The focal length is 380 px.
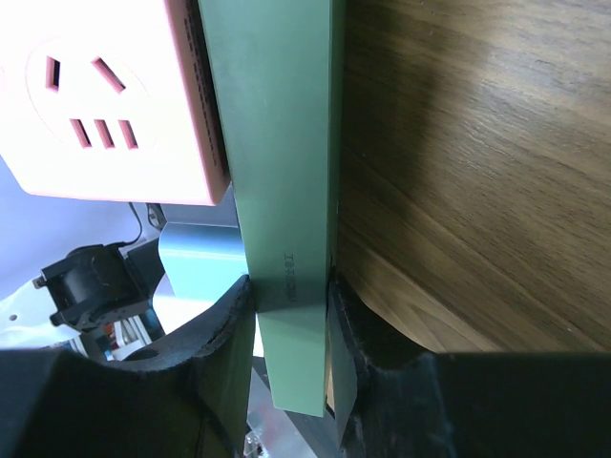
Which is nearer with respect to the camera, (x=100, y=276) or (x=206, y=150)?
(x=206, y=150)

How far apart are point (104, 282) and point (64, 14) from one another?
0.378 m

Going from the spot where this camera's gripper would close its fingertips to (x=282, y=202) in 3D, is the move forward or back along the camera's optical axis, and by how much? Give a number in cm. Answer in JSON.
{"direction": "back", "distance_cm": 4.2}

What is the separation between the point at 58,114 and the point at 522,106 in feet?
0.346

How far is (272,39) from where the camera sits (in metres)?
0.077

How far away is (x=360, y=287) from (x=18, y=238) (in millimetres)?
697

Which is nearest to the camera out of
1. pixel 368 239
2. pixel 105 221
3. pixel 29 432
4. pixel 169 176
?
pixel 29 432

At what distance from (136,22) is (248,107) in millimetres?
27

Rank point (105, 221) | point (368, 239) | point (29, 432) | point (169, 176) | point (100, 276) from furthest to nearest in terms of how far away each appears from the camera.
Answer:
point (105, 221), point (100, 276), point (368, 239), point (169, 176), point (29, 432)

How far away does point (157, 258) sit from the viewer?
43.2 cm

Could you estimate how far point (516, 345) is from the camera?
0.115 metres

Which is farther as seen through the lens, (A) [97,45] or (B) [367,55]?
(B) [367,55]

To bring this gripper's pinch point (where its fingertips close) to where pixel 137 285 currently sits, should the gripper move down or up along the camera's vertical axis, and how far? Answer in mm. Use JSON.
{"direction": "down", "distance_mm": 41}

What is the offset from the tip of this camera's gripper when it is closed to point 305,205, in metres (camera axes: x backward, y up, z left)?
(0.043, 0.027, -0.005)

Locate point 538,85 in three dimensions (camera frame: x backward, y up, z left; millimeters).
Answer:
(-77, 30, -48)

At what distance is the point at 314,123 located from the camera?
0.089 meters

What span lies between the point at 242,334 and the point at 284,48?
0.066 metres

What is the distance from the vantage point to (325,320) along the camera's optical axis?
142 mm

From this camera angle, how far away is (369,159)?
0.131 meters

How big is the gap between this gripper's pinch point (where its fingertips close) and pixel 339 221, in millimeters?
35

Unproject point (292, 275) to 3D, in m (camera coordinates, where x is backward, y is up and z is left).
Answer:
(-0.128, -0.015, 0.005)

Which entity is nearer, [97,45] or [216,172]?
[97,45]

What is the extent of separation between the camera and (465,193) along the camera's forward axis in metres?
0.105

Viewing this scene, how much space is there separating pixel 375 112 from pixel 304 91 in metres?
0.042

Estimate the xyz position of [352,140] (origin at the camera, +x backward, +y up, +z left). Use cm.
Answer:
(-13.4, 3.2, -1.6)

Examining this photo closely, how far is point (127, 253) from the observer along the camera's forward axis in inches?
16.95

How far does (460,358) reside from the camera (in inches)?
1.31
